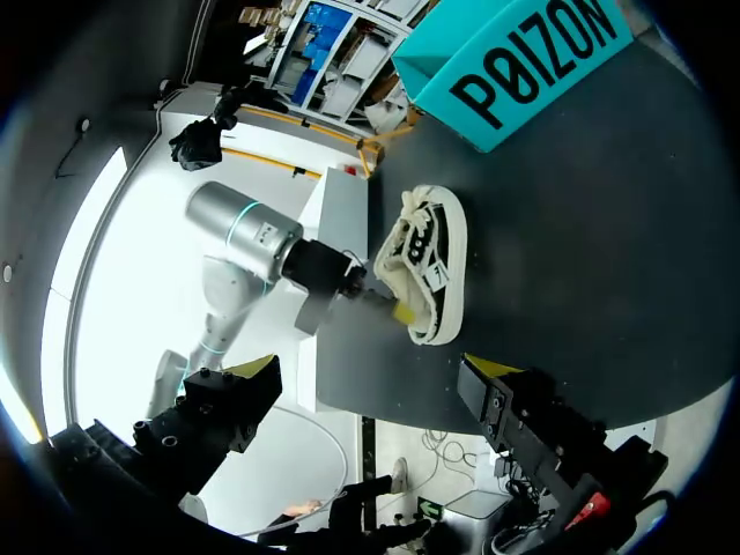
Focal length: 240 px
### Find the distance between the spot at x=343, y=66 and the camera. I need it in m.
That's 1.60 meters.

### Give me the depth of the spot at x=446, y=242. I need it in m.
The camera is 0.34 meters from the spot at x=446, y=242.

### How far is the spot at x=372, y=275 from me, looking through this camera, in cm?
It's about 59 centimeters away.

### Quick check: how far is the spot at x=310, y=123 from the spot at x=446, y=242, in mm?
approx 2114 millimeters

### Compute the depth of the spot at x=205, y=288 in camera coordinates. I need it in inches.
Around 12 inches.

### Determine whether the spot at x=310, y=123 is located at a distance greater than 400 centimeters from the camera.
No

